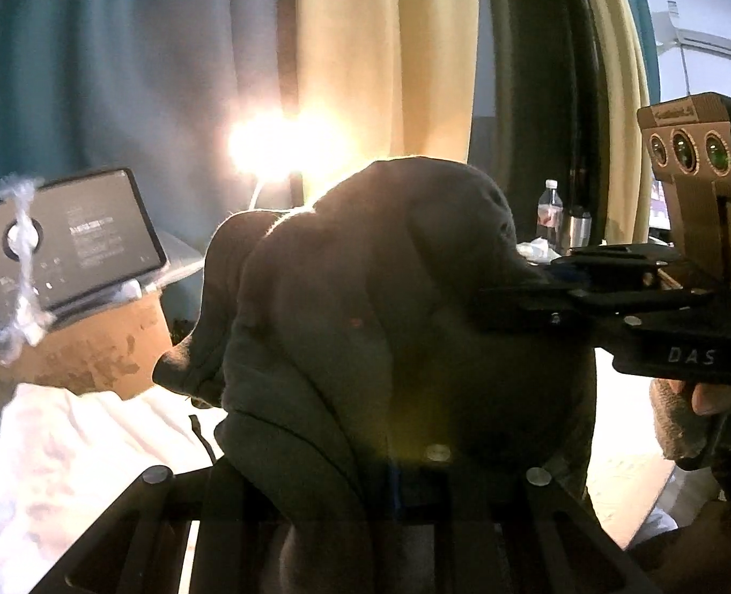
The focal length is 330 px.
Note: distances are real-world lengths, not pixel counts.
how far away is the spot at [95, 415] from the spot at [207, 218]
12.4 inches
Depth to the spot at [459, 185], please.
5.0 inches
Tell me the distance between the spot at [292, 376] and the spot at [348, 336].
0.8 inches
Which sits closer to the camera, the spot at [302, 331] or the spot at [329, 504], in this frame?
The spot at [329, 504]
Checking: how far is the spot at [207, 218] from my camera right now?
17.1 inches
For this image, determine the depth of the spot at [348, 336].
3.7 inches
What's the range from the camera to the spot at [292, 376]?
3.4 inches
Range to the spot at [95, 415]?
8.7 inches
